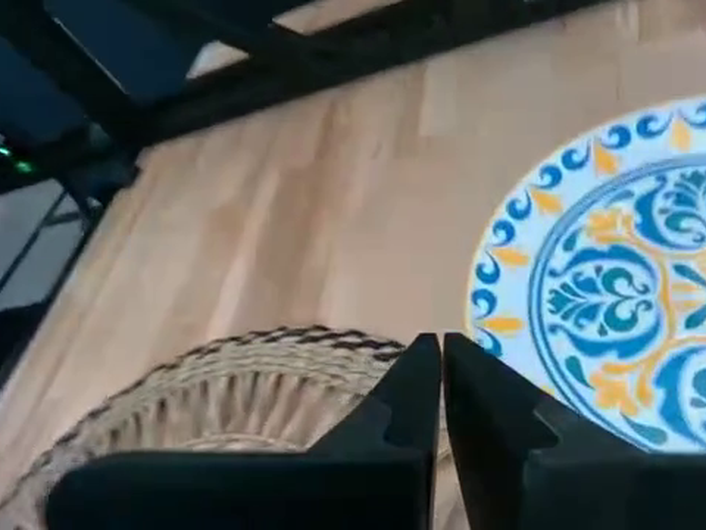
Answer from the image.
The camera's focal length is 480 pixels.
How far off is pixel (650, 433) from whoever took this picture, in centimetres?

I'd estimate 16 centimetres.

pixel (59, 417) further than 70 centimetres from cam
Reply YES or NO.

NO.

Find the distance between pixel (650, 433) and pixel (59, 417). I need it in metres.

Around 0.34 metres.

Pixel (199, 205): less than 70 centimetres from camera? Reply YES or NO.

YES.

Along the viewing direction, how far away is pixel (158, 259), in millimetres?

Roughly 381 millimetres from the viewpoint.

